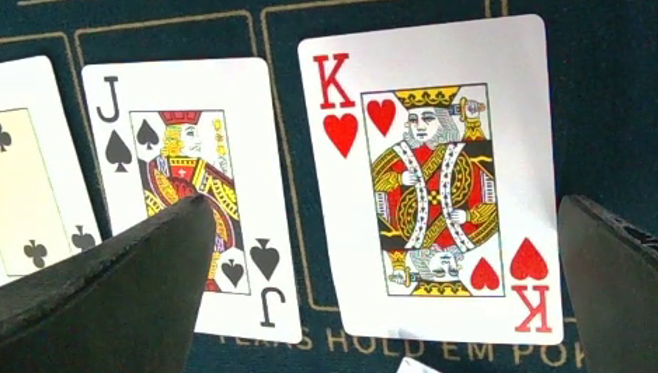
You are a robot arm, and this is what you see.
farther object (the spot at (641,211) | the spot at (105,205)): spot at (105,205)
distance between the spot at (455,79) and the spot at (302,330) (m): 0.092
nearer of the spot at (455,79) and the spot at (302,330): spot at (455,79)
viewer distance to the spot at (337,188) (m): 0.169
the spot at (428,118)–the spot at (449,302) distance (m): 0.052
